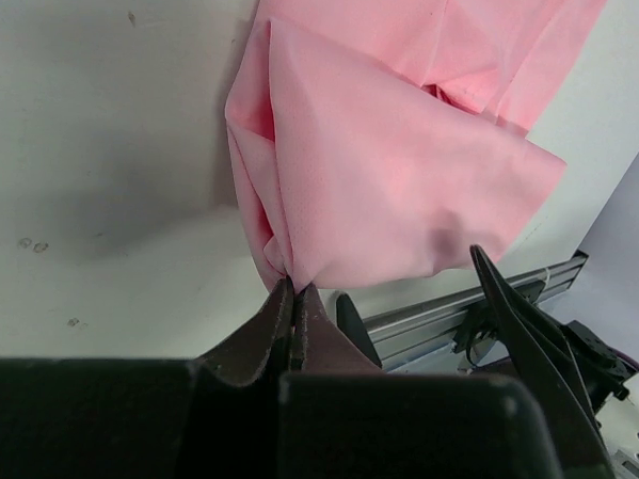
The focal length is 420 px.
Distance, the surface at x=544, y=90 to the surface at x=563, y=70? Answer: 2.2 cm
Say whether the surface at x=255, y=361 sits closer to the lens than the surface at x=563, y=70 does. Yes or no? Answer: Yes
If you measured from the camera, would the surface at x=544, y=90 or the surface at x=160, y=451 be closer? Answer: The surface at x=160, y=451
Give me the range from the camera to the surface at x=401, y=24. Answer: 18.8 cm
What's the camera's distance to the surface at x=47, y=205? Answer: 14.1 cm
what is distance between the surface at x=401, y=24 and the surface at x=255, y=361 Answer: 17.0 cm
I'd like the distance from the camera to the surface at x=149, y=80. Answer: 14.1 cm
